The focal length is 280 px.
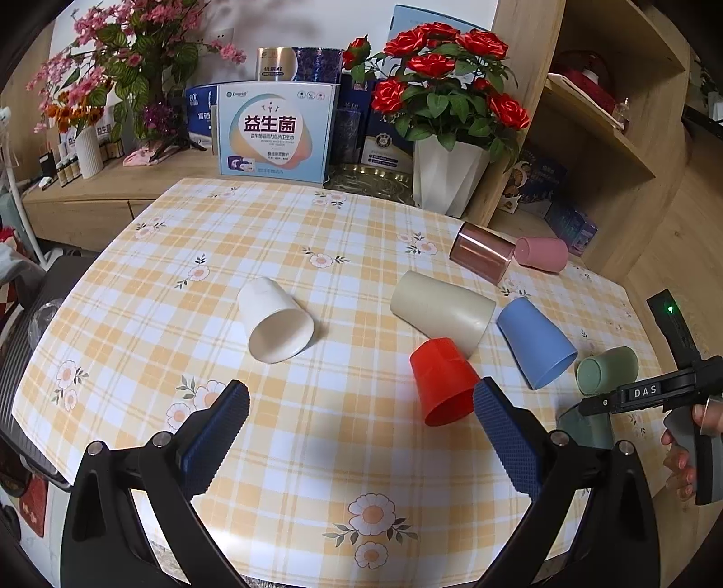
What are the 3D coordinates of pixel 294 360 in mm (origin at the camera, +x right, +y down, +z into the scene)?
(-64, 59, 264)

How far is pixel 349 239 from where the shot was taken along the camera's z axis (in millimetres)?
414

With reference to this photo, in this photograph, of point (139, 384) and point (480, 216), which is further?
point (480, 216)

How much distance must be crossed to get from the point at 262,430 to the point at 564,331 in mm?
451

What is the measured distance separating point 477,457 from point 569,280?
0.47 meters

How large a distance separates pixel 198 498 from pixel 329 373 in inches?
6.83

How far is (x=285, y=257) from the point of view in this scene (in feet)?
1.19

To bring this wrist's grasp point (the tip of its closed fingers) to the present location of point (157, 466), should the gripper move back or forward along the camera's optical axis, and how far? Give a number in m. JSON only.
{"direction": "back", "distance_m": 0.080}

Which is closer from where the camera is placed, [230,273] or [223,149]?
[230,273]

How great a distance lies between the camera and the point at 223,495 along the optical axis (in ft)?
0.54

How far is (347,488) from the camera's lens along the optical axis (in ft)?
0.62

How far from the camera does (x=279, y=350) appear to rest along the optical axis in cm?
26.2

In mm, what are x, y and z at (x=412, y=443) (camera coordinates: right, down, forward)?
(48, 129, 225)

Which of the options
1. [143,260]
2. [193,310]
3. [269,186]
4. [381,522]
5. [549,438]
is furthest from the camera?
[269,186]

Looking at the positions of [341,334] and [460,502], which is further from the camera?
[341,334]

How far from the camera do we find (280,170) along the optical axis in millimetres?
574

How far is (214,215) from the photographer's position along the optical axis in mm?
408

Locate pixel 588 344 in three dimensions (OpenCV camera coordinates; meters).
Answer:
(0.394, 0.076, 0.356)

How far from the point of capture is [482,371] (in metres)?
0.29

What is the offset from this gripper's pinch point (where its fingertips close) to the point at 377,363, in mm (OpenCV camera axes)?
(18, 29, 148)

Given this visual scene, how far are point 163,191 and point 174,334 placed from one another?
48.9 centimetres

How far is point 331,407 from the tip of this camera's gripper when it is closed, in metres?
0.13

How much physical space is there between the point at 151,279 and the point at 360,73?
0.47m

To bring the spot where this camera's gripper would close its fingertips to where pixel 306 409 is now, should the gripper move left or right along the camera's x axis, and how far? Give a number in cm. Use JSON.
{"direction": "left", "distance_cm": 4.7}

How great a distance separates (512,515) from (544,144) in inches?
37.14

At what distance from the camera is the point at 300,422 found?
0.733 feet

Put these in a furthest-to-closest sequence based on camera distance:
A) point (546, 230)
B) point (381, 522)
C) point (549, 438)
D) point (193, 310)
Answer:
point (546, 230)
point (193, 310)
point (381, 522)
point (549, 438)
